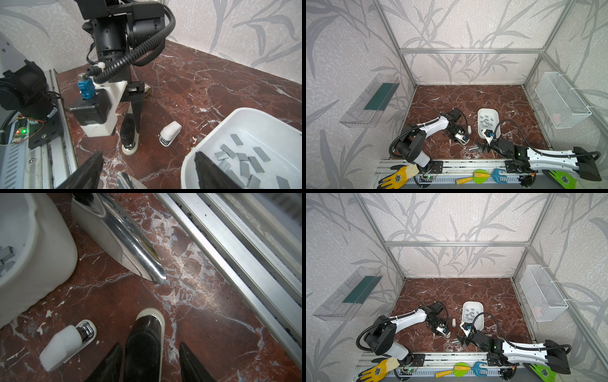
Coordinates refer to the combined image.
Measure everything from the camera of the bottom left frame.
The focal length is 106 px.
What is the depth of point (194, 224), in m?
0.15
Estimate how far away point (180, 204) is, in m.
0.15
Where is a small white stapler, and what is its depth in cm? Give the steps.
Location: (65, 343)
Endpoints: (58, 332), (75, 354)
Size in the image = √((75 − 58)² + (354 − 332)²) = 28 px
True size ≈ 2.9 cm
Depth = focal length × true size / size in the image = 106 × 2.9 / 28 = 11.0 cm
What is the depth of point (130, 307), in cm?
14.2
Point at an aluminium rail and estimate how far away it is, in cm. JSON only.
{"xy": [228, 250], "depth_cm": 13.7}
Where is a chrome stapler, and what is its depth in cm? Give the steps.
Location: (122, 234)
Endpoints: (105, 251), (135, 222)
Size in the image = √((135 − 105)² + (251 − 222)²) = 42 px
True size ≈ 5.7 cm
Depth = focal length × true size / size in the image = 106 × 5.7 / 42 = 14.4 cm
